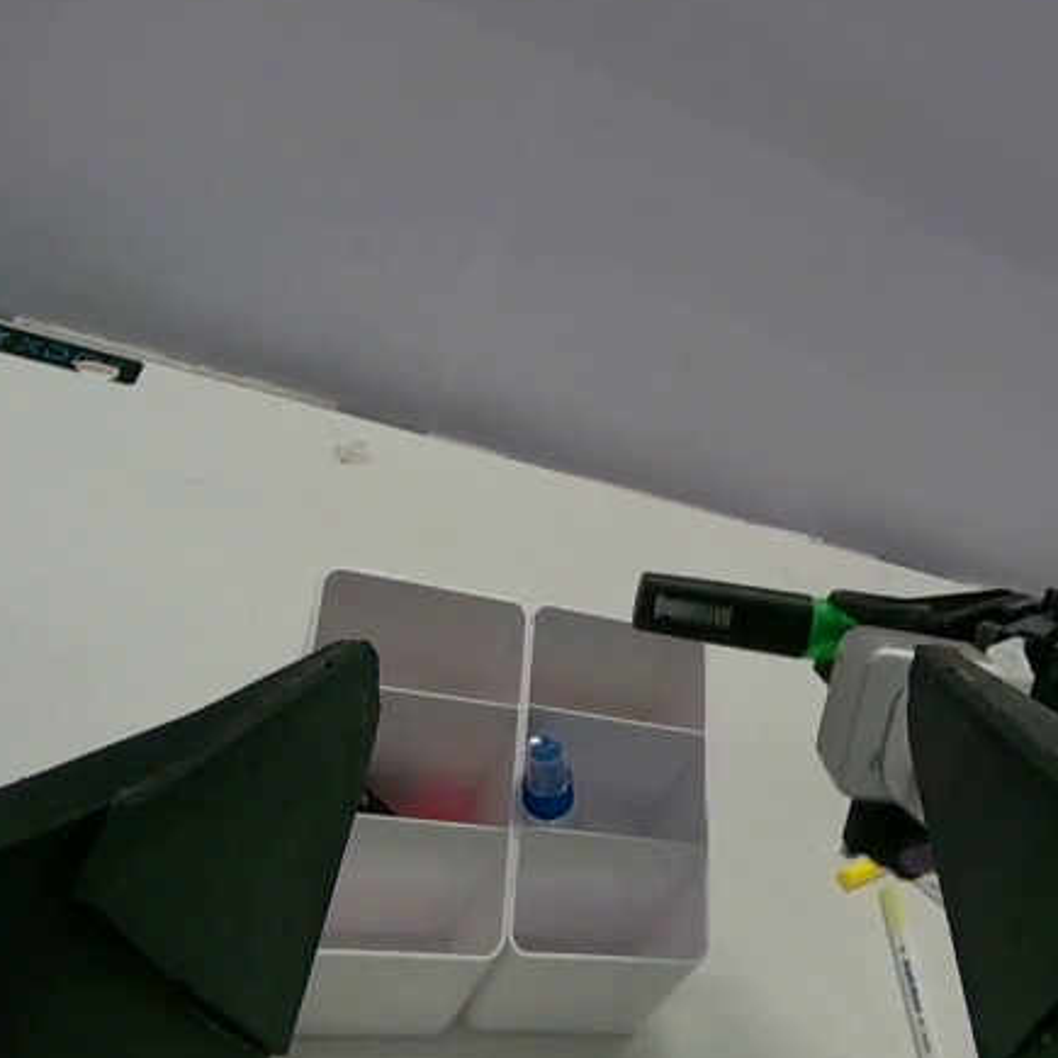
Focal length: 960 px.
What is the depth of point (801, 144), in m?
0.713
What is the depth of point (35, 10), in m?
0.584
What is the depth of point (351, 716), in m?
0.139
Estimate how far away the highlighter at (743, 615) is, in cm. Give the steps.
Real span ≈ 2.5 cm
Edge pixels: (739, 647), (748, 587)
Span in pixels = √((748 − 739)² + (647 − 587)²) = 61 px
Distance = focal length × real span / span in pixels = 960 × 2.5 / 61 = 39.3 cm
